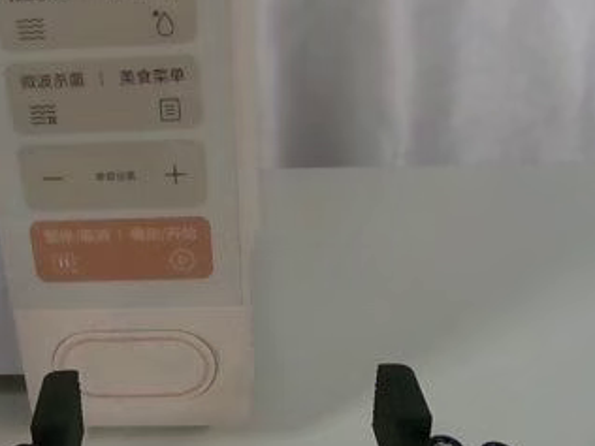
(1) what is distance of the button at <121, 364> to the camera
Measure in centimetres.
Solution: 26 centimetres
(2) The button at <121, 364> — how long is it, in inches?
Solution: 2 inches
